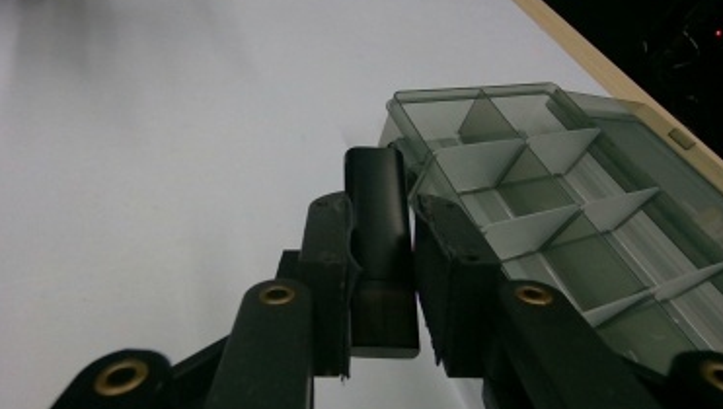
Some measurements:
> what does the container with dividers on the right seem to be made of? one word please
plastic
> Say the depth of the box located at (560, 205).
8.9 inches
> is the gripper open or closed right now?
it's closed around a black object.
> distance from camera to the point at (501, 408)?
2.6 inches
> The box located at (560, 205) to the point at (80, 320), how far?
9.1 inches
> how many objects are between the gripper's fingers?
there's one object between the fingers.
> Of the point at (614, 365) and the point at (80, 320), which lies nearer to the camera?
the point at (614, 365)
